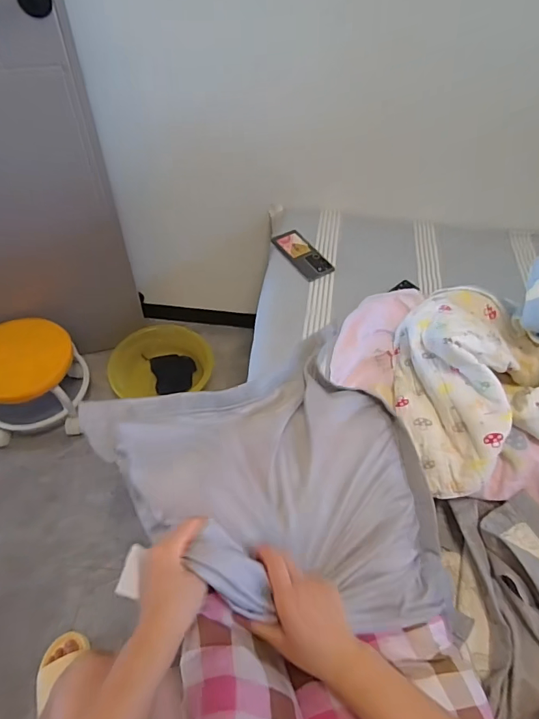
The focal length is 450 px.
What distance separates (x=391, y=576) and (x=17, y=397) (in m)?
0.963

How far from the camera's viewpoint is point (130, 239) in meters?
1.392

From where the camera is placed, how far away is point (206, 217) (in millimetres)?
1408

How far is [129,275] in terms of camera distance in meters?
1.251

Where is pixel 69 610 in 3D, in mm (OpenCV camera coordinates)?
(-446, 559, 992)

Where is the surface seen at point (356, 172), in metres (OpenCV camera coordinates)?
(0.246, -0.528, 1.260)

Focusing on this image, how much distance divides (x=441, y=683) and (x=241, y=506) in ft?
0.908

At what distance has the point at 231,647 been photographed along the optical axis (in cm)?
43.6

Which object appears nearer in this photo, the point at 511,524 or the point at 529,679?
the point at 529,679

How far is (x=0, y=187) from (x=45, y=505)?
82.1 cm

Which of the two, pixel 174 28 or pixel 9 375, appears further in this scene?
pixel 174 28

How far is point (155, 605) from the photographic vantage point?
0.415 m

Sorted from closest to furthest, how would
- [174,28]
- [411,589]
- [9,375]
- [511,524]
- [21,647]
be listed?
[411,589], [511,524], [21,647], [9,375], [174,28]

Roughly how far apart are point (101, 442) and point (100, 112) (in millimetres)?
1044

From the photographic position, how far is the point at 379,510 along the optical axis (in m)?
0.544

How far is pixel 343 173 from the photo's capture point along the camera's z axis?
127.5cm

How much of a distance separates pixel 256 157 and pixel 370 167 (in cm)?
34.2

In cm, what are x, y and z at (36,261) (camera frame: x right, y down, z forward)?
(-69.0, -29.0, 131.6)

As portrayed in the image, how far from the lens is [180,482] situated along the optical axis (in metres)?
0.526

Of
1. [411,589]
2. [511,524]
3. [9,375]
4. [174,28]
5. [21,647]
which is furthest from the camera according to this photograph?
[174,28]

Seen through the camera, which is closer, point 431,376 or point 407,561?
point 407,561

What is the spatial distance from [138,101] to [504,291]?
1116 millimetres

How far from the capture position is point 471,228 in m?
1.141
